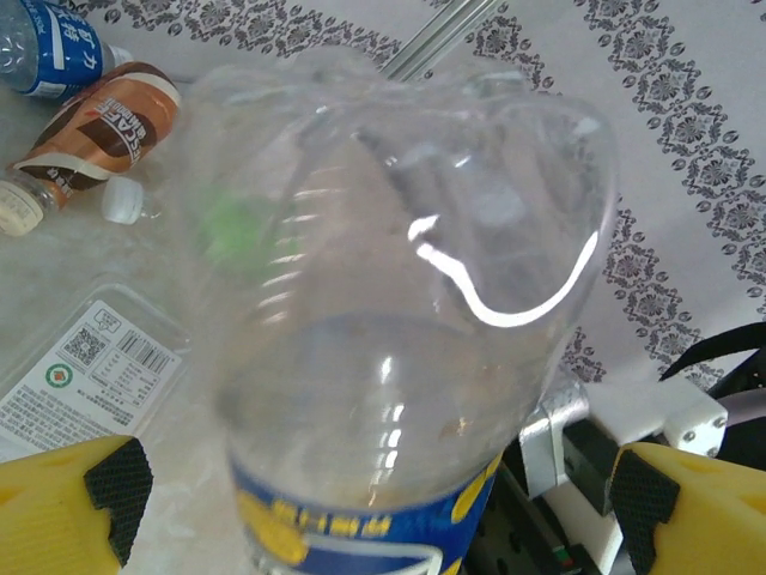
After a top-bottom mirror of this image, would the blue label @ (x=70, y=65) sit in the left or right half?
Left.
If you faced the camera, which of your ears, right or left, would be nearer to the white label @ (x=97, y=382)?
Right.
